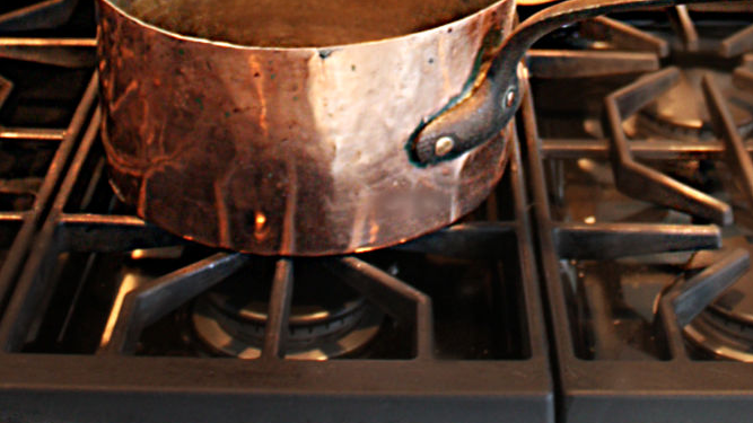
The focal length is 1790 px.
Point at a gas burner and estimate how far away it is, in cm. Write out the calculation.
Location: (306, 322)
Opposite edges: (191, 315), (383, 319)
Span in the image = √((383 - 191)² + (319 - 315)²) = 192 px
Physical span ≈ 11.7 cm
Depth = focal length · physical span / span in the image = 1790 · 11.7 / 192 = 109.1 cm
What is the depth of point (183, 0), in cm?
130.4
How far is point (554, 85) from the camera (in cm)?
137.8
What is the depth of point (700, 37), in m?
1.449
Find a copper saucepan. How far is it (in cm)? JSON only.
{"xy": [330, 62], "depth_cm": 103.1}
